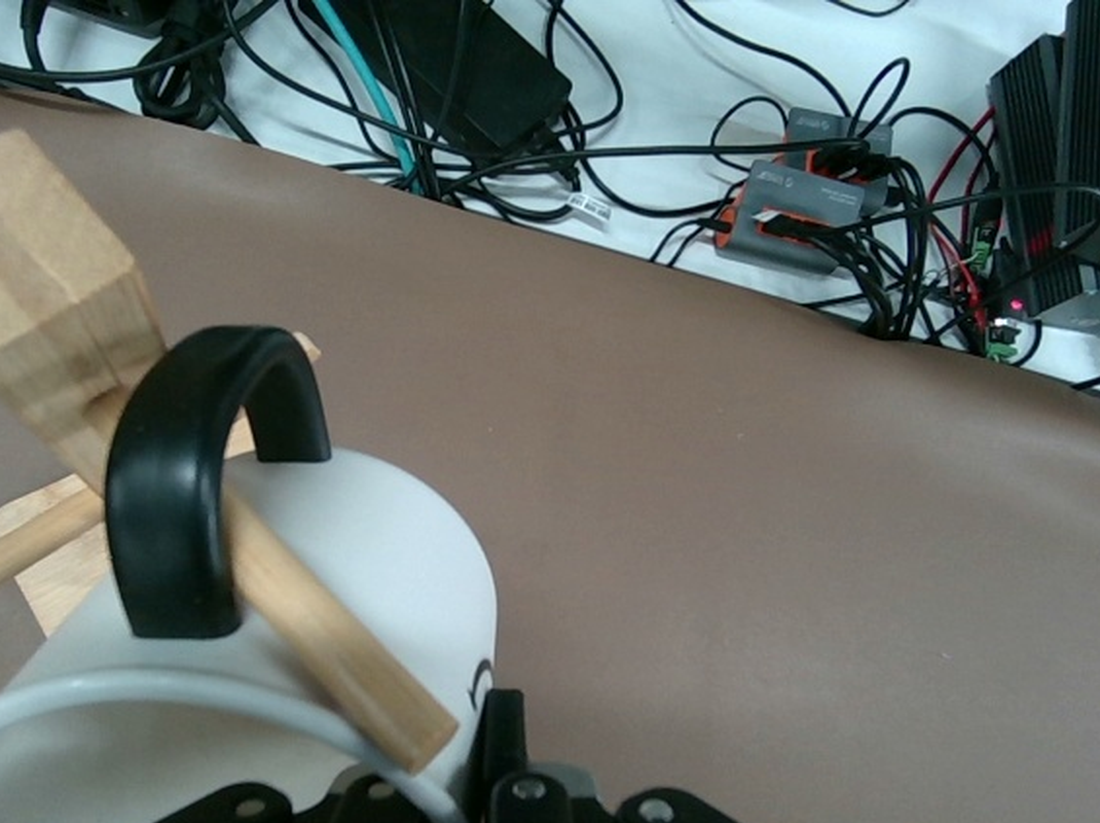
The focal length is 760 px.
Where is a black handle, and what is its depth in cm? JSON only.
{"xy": [164, 465], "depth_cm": 10.5}
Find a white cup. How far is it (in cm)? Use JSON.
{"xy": [117, 728], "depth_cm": 16.2}
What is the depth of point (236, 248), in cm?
45.6
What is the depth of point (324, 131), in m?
0.494
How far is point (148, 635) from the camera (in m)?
0.113
